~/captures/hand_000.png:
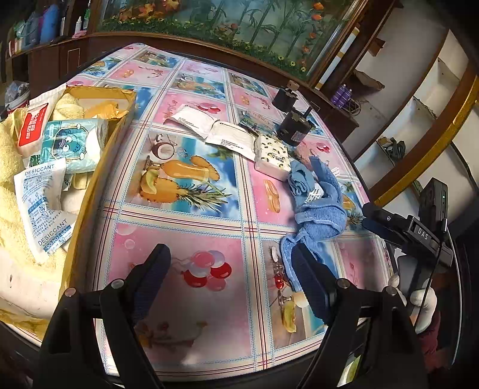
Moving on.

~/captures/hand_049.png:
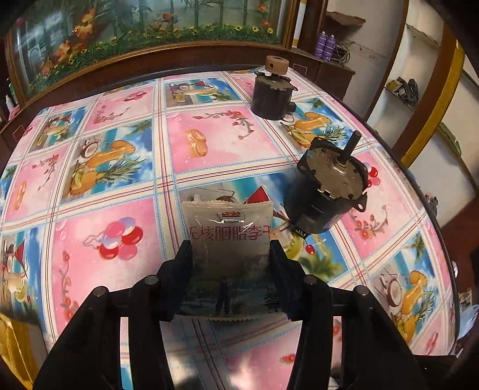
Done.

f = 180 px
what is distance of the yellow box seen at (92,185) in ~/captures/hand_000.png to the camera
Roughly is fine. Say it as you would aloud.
one hundred eleven millimetres

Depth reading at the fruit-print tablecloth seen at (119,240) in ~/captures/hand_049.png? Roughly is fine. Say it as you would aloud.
one hundred thirty-seven millimetres

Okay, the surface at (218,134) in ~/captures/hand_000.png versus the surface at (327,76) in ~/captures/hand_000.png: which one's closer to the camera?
the surface at (218,134) in ~/captures/hand_000.png

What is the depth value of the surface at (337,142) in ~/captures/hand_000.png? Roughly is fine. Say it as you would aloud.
four hundred ninety-five millimetres

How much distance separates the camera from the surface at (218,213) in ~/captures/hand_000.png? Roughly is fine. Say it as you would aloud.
two hundred one millimetres

